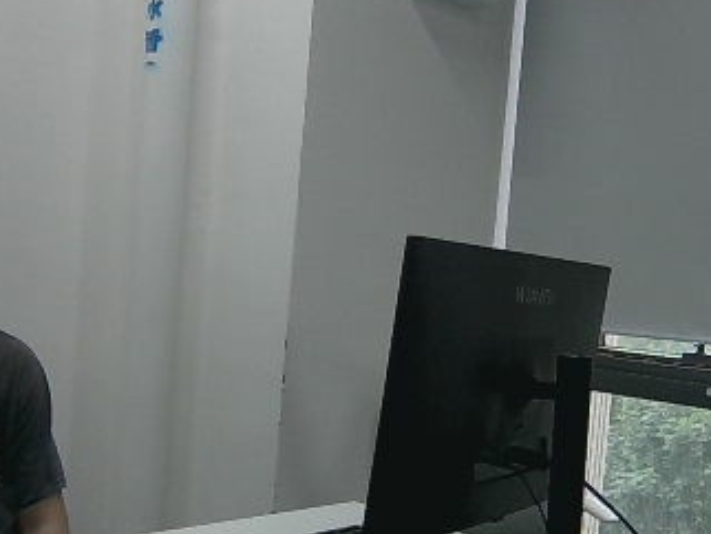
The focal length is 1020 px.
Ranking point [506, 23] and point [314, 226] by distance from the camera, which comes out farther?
Of point [506, 23] and point [314, 226], the one with the larger depth is point [506, 23].
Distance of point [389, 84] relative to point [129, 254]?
From point [129, 254] to point [389, 84] it is 0.79 m.
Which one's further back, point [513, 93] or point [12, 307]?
Of point [513, 93] and point [12, 307], the more remote from the camera is point [513, 93].
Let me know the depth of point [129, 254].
Along the camera's viewing axis, point [129, 254] is 2.68 m out.
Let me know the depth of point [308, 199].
From where the picture was taken, point [308, 199] is about 2.42 m away.
